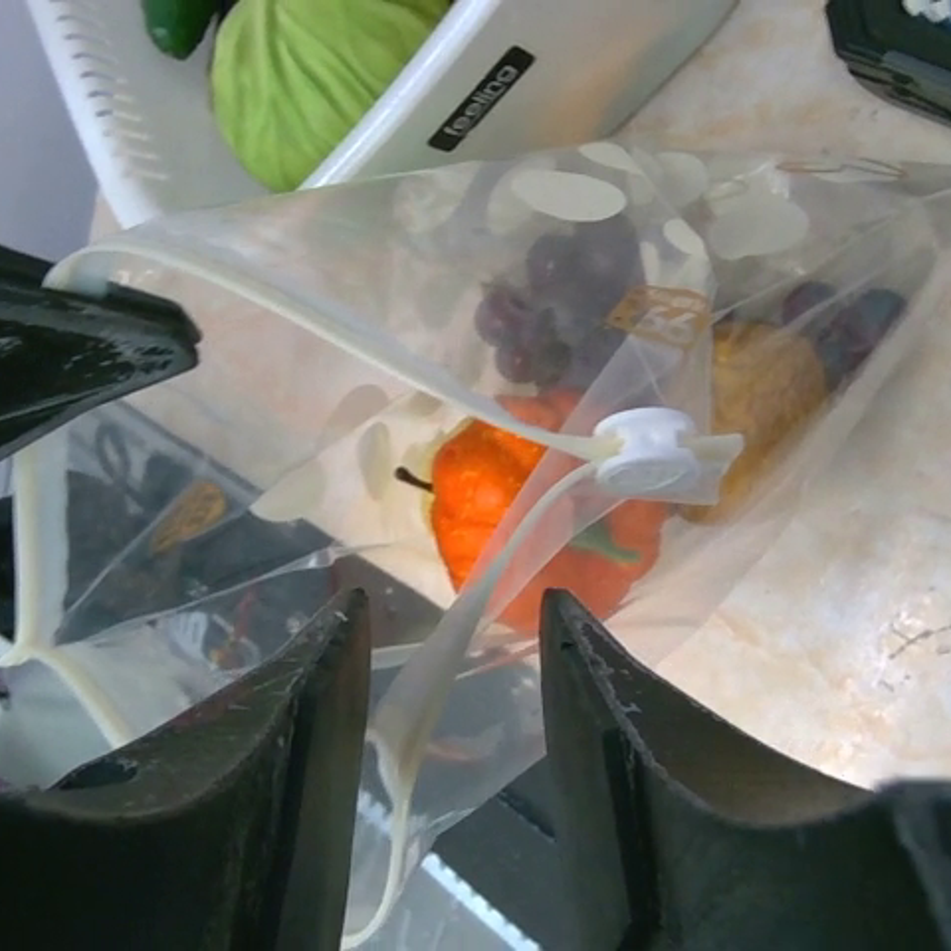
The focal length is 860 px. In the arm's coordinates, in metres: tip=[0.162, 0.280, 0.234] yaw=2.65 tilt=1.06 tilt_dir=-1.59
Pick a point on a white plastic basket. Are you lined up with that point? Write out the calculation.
White plastic basket: at (603, 48)
Going straight down, the gripper lands at: (833, 547)
Gap right in the picture ≈ -0.056 m
Gap up in the picture ≈ 0.177 m
Picture right, in the arm's axes = (cos(yaw), sin(yaw)) = (cos(2.65), sin(2.65)) = (-0.882, 0.472)
Picture up, in the arm's axes = (-sin(yaw), cos(yaw)) = (-0.472, -0.882)
Move = gap right · picture right + gap up · picture up = -0.056 · (-0.882, 0.472) + 0.177 · (-0.472, -0.882) = (-0.034, -0.183) m
New position = tip + move = (0.162, 0.280) + (-0.034, -0.183) = (0.128, 0.097) m
Length of the move = √((-0.034)² + (-0.183)²) = 0.186 m
Lined up (within 0.02 m)? 0.186 ≥ 0.02, so no
